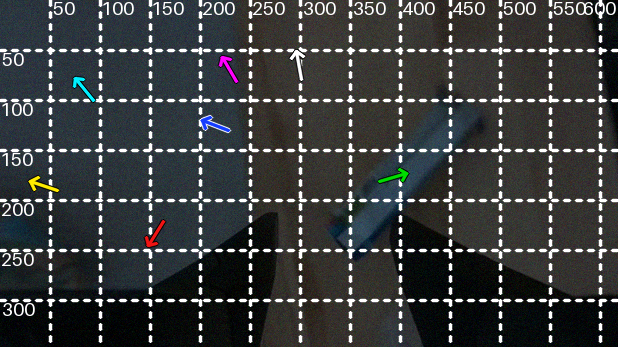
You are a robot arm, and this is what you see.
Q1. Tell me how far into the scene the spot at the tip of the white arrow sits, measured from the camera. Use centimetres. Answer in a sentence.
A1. The camera is 26.0 centimeters from the spot at the tip of the white arrow.

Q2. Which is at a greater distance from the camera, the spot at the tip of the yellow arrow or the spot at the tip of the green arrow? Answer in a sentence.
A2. The spot at the tip of the yellow arrow, it's more distant.

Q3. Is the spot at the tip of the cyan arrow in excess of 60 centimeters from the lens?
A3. No

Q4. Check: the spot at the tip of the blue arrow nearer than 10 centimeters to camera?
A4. No

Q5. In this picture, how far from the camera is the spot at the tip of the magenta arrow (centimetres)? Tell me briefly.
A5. About 27.1 centimeters.

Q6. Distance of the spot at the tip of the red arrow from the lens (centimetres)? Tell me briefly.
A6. Depth: 28.5 centimeters.

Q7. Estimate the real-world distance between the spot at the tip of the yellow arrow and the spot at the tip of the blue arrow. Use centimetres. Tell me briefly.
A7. Just about 19.3 centimeters.

